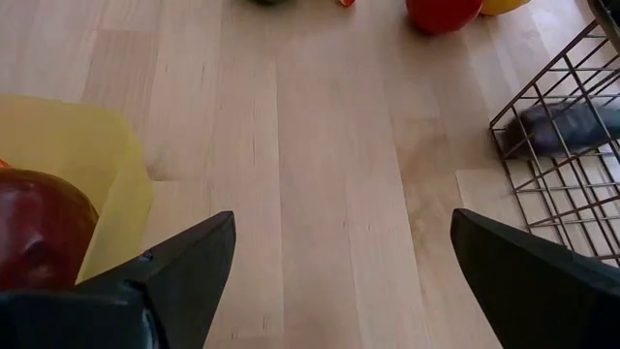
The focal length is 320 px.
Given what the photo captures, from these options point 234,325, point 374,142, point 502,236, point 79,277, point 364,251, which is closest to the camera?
point 502,236

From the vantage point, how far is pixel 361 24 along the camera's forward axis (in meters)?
0.30

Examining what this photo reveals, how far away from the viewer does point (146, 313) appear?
0.06 metres

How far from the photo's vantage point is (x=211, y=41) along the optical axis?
0.27 metres

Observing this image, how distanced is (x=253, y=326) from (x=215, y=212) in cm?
7.9

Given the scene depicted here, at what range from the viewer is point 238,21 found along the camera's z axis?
0.929 ft

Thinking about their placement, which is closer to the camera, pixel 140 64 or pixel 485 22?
pixel 140 64

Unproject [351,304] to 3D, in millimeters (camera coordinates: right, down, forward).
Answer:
(28, 88, 215)

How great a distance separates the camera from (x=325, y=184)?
0.792ft

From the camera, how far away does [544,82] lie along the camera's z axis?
12.54 inches

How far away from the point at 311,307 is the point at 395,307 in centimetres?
5.9

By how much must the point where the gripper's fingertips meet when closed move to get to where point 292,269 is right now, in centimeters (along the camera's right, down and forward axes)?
(-2.3, 4.6, 10.8)

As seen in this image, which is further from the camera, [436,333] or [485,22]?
[485,22]

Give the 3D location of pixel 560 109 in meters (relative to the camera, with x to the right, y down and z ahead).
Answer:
(0.203, -0.053, 0.254)

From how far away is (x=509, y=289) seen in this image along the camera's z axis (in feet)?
0.26

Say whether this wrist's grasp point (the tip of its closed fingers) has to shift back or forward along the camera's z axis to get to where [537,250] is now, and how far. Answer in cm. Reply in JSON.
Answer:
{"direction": "back", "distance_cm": 3.6}

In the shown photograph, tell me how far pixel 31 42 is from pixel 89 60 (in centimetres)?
4.6

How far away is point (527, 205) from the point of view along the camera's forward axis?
0.852 feet

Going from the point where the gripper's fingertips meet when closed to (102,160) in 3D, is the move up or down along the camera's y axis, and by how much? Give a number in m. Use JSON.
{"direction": "up", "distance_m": 0.027}

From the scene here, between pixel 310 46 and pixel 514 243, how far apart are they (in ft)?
0.82

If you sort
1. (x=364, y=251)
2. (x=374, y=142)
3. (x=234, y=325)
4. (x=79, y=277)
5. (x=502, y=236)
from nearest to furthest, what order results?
(x=502, y=236) < (x=79, y=277) < (x=234, y=325) < (x=364, y=251) < (x=374, y=142)

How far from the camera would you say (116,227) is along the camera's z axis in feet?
0.51

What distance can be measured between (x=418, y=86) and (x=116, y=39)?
26.0 cm

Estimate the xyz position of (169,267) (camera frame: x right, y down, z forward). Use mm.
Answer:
(-31, 20, 69)

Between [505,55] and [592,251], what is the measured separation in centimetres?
19.7

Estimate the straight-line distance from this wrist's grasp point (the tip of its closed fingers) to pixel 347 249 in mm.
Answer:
125

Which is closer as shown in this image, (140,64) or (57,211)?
(57,211)
